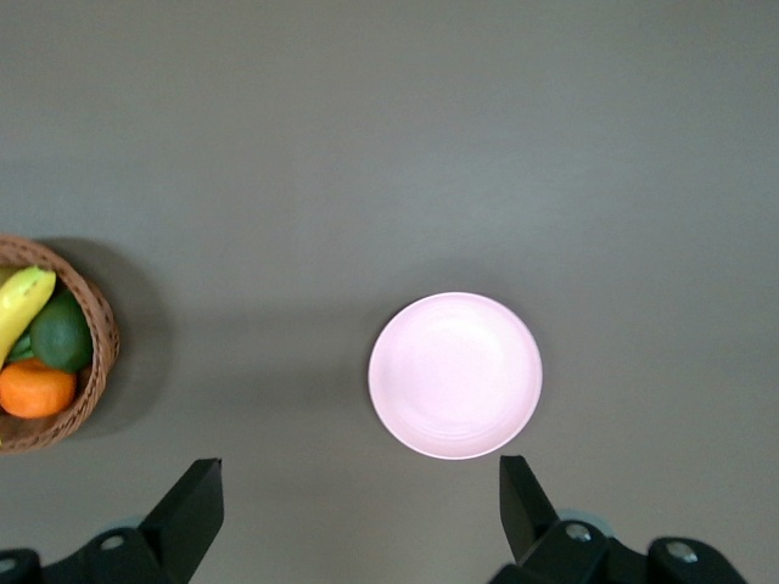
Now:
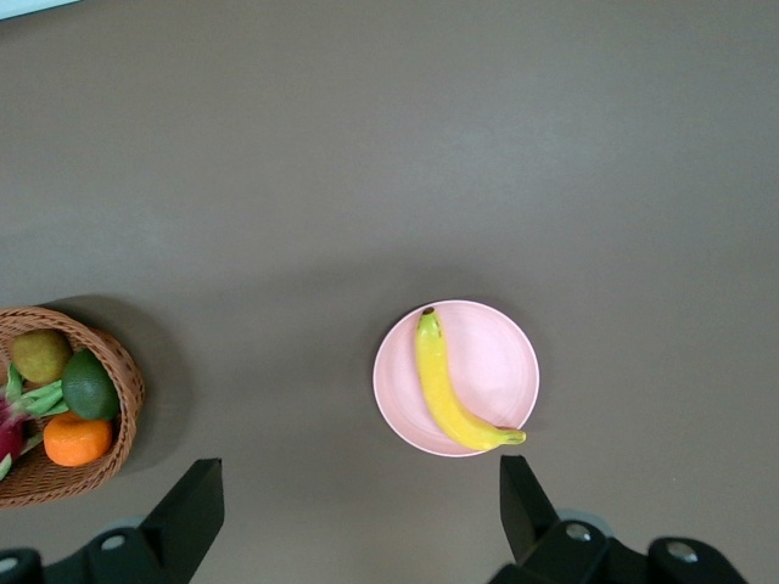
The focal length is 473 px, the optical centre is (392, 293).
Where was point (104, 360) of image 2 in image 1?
[84, 305]
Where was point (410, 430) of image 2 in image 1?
[399, 425]
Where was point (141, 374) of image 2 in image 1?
[119, 329]
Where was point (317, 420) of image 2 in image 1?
[301, 404]
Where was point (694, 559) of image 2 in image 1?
on the gripper
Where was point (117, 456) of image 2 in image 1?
[78, 413]
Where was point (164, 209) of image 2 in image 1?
[177, 159]
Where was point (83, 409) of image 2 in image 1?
[50, 353]
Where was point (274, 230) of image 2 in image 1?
[289, 197]
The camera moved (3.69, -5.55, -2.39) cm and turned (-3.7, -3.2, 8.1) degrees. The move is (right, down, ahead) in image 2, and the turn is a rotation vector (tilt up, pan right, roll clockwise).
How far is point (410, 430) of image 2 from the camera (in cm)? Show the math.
Same point in image 1: (399, 425)
Lens distortion: small
Corrected for the turn = (399, 425) rotated by (3.7, 3.2, -8.1) degrees = (441, 389)
Parallax in y = 389 - 430 = -41 px
Pixels from centre = 389 - 293 = 96 px
Depth = (focal length × move down - pixels from centre × move ahead) / parallax = (473 × (-5.55) - 96 × (-2.39)) / (-41) = (-2625.15 - (-229.44)) / (-41) = -2395.71 / (-41) = 58.4 cm
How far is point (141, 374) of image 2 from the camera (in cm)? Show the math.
Same point in image 1: (119, 329)
Lens distortion: small
Corrected for the turn = (119, 329) rotated by (3.7, 3.2, -8.1) degrees = (160, 333)
Parallax in y = 333 - 374 = -41 px
Pixels from centre = 333 - 293 = 40 px
Depth = (focal length × move down - pixels from centre × move ahead) / parallax = (473 × (-5.55) - 40 × (-2.39)) / (-41) = (-2625.15 - (-95.6)) / (-41) = -2529.55 / (-41) = 61.7 cm
